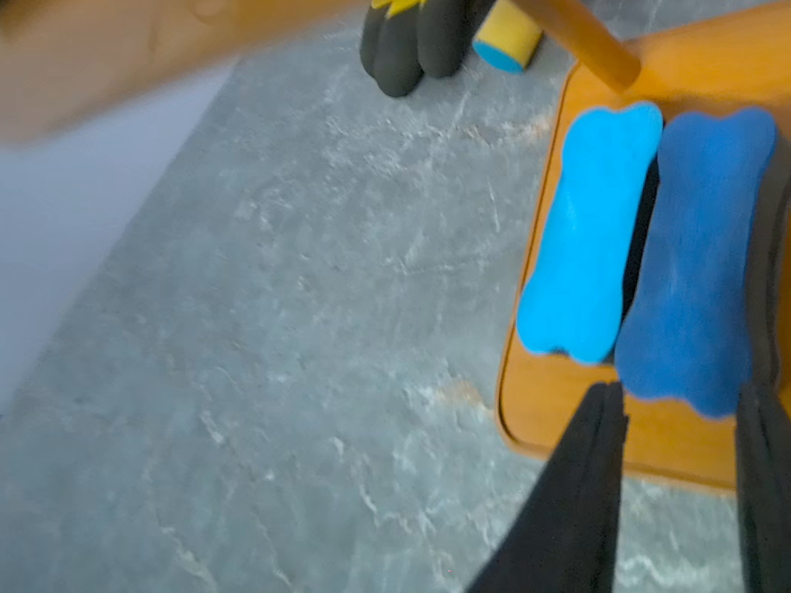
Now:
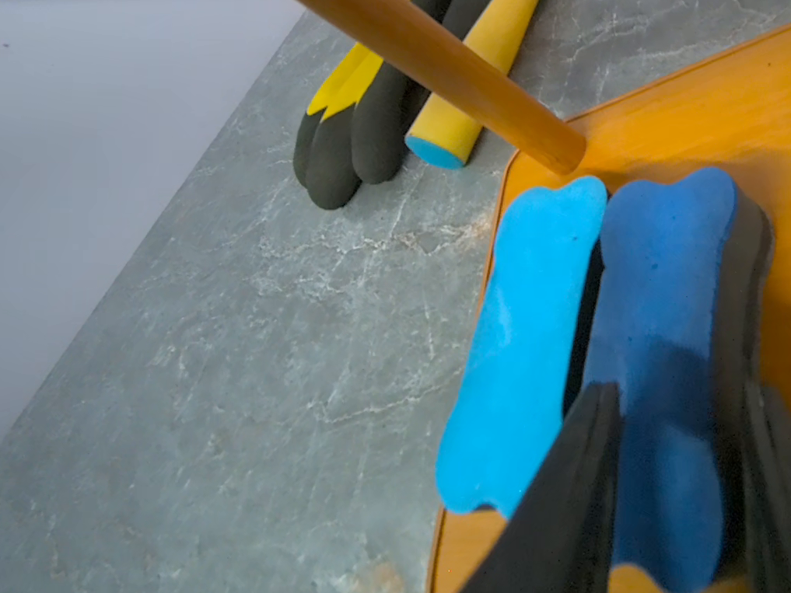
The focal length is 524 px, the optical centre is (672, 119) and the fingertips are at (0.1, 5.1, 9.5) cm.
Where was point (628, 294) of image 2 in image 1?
[681, 204]
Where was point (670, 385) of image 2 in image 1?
[714, 273]
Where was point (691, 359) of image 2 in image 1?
[731, 257]
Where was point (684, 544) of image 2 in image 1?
[718, 388]
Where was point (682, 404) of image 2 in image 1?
[723, 288]
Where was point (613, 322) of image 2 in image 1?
[667, 224]
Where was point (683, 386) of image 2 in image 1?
[724, 275]
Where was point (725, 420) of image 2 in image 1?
[753, 304]
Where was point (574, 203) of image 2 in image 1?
[634, 125]
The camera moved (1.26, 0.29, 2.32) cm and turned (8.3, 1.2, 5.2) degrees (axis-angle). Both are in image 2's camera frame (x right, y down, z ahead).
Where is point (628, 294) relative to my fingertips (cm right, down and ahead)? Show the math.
Same point in image 1: (681, 204)
Lens distortion: small
Corrected for the turn = (681, 204) rotated by (-8.3, -1.2, -5.2) degrees = (682, 283)
Disparity in x = 682 - 628 = 54 px
Pixels from centre = 682 - 672 = 10 px
Depth = (focal length * move right - pixels from centre * move ahead) / disparity = (524 * 1.26 - 10 * 2.32) / 54 = (660.24 - 23.2) / 54 = 637.04 / 54 = 11.8 cm
Right of the camera ≈ -1.0 cm
Down from the camera ≈ 3.7 cm
From the fingertips = (right, down, depth) - fingertips = (-1.0, 3.7, 11.8) - (0.1, 5.1, 9.5) = (-1.1, -1.4, 2.3) cm
Would closing now pinch that exact spot? no
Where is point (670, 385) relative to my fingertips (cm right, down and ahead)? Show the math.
Same point in image 1: (714, 273)
Lens distortion: small
Corrected for the turn = (714, 273) rotated by (-8.3, -1.2, -5.2) degrees = (723, 355)
Disparity in x = 723 - 670 = 53 px
Pixels from centre = 723 - 672 = 51 px
Depth = (focal length * move right - pixels from centre * move ahead) / disparity = (524 * 1.26 - 51 * 2.32) / 53 = (660.24 - 118.32) / 53 = 541.92 / 53 = 10.2 cm
Right of the camera ≈ -0.1 cm
Down from the camera ≈ 4.8 cm
From the fingertips = (right, down, depth) - fingertips = (-0.1, 4.8, 10.2) - (0.1, 5.1, 9.5) = (-0.2, -0.3, 0.7) cm
Would closing now pinch that exact spot? maybe
